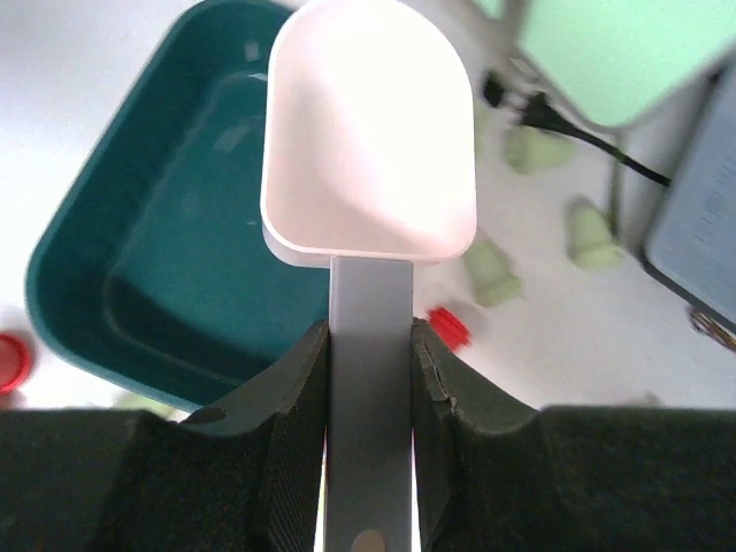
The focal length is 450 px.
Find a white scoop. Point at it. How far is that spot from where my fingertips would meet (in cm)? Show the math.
Where the fingertips would meet: at (354, 333), depth: about 14.9 cm
White scoop: at (353, 48), depth: about 15.4 cm
Ahead = object depth - fingertip depth = 15.4 - 14.9 = 0.5 cm
Right of the fingertips: about 0.0 cm
Down from the fingertips: about -9.7 cm
Straight-line distance = sqrt(ahead^2 + right^2 + down^2) = sqrt(0.5^2 + 0.0^2 + (-9.7)^2) = 9.7 cm
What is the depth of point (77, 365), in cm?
22.9
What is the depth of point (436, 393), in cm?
8.6
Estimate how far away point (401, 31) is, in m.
0.157
